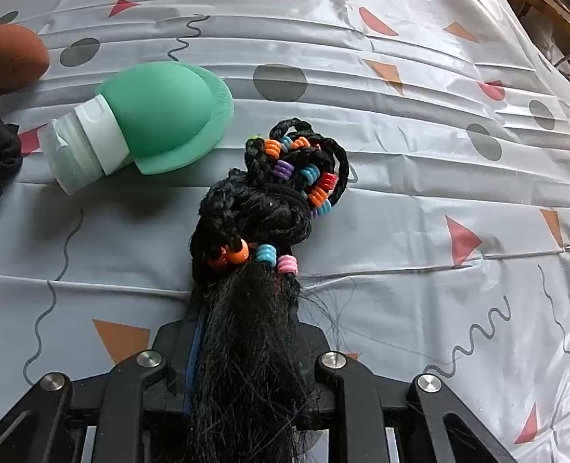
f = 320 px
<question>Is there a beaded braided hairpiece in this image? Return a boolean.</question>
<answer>true</answer>
